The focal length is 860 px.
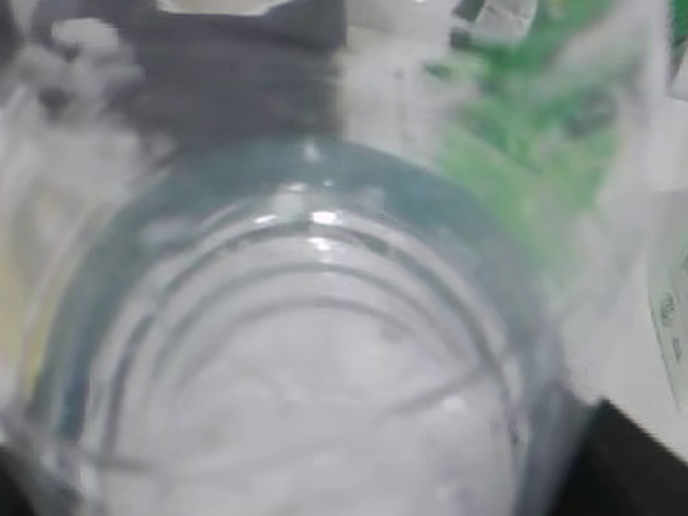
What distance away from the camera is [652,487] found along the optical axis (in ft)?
0.272

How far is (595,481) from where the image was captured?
0.085m

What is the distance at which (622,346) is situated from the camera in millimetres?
290

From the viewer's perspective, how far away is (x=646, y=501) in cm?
8.0

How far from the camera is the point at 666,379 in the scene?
28.4 centimetres

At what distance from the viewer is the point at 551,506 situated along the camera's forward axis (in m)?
0.098

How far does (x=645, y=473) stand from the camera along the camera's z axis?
8.5cm

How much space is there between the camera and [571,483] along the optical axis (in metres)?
0.092
